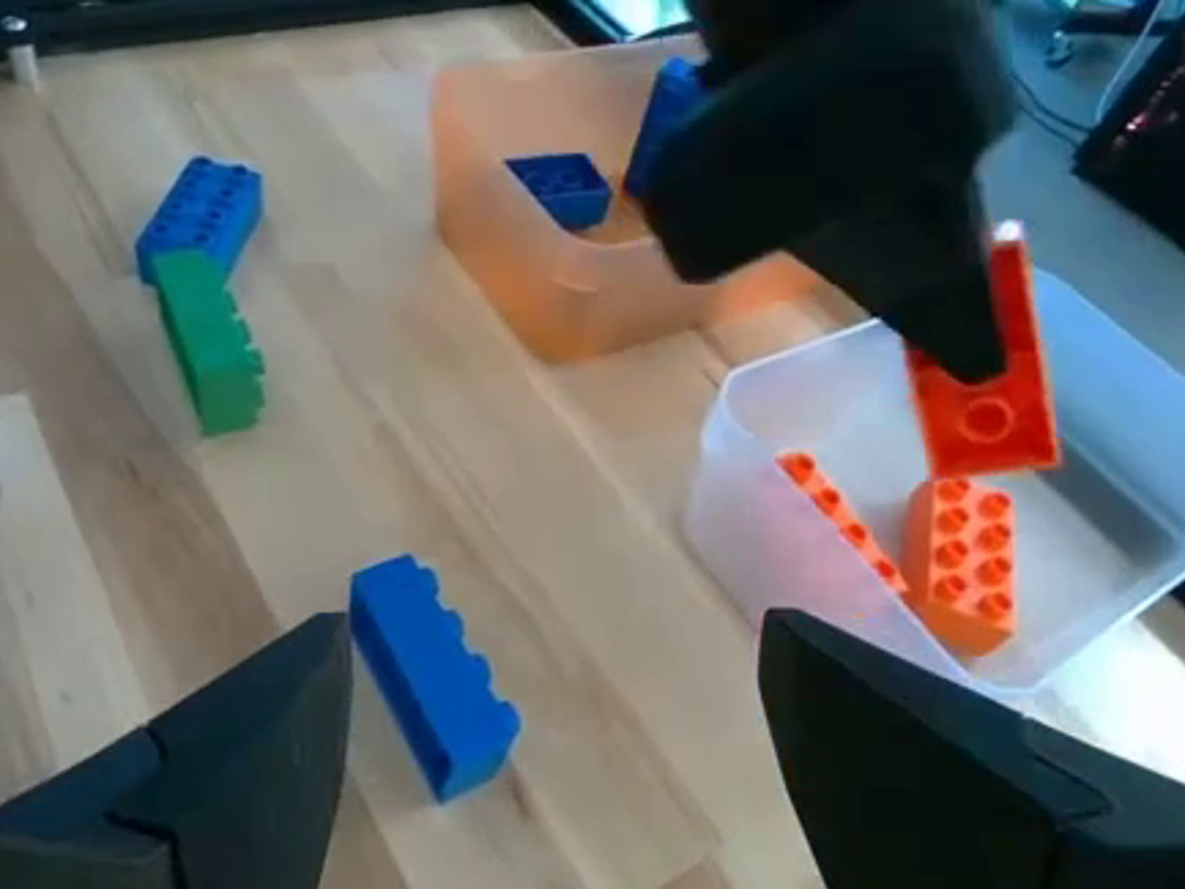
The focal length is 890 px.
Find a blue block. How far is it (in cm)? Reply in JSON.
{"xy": [455, 720], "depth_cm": 23.8}
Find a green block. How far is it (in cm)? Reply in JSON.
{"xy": [220, 356], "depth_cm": 30.1}
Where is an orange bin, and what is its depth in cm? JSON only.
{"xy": [589, 296], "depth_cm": 33.9}
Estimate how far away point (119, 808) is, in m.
0.062
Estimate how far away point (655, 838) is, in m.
0.258
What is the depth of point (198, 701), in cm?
8.1
